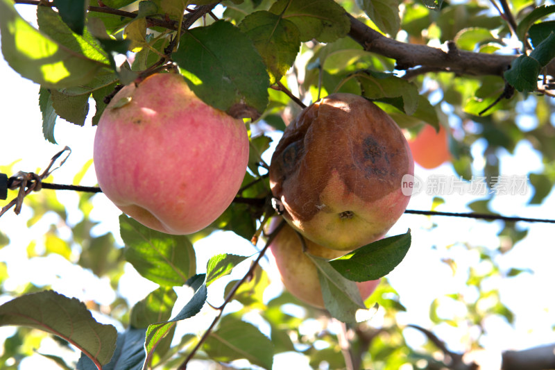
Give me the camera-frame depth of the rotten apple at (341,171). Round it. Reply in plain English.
The distance between the lens and the rotten apple at (341,171) is 39 cm.
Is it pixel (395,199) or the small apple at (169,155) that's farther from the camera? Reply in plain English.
Given pixel (395,199) and the small apple at (169,155), the farther one from the lens is pixel (395,199).
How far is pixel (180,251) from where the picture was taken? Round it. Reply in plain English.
Pixel (180,251) sits 47 cm from the camera.
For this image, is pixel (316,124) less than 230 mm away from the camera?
no
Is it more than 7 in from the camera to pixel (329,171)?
yes
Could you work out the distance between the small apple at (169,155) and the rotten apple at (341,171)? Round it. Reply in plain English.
distance from the small apple at (169,155) to the rotten apple at (341,171) is roughly 10 cm
